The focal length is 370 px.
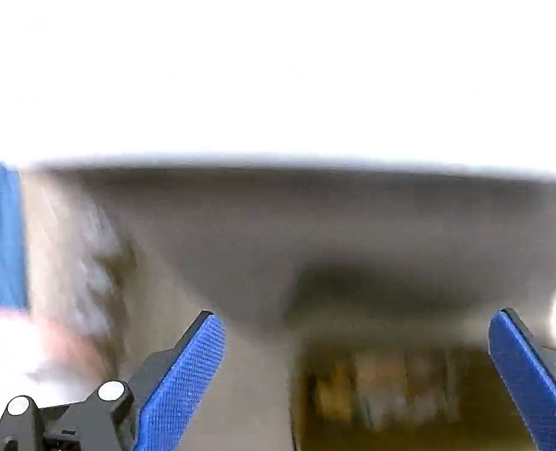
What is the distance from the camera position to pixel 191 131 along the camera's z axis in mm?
157

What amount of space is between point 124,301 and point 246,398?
370 mm

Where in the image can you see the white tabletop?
(356, 56)

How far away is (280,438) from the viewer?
2.369ft

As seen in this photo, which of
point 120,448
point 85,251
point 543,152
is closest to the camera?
point 120,448

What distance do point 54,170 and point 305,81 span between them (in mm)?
134

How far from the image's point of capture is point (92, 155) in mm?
163

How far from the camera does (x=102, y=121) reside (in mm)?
165

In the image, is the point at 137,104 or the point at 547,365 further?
the point at 137,104

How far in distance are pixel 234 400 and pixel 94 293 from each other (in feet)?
1.24

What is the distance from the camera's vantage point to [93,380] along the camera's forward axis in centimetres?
58.9

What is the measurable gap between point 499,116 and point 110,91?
0.19 metres

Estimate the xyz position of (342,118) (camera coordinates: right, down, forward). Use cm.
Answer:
(2.6, -4.5, 14.9)

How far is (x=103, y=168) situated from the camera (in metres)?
0.17

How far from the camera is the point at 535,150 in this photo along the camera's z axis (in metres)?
0.14

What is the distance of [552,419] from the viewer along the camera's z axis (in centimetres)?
5.6

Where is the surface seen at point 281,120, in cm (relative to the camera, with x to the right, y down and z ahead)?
(0.1, -4.4, 15.2)

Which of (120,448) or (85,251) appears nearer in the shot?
(120,448)
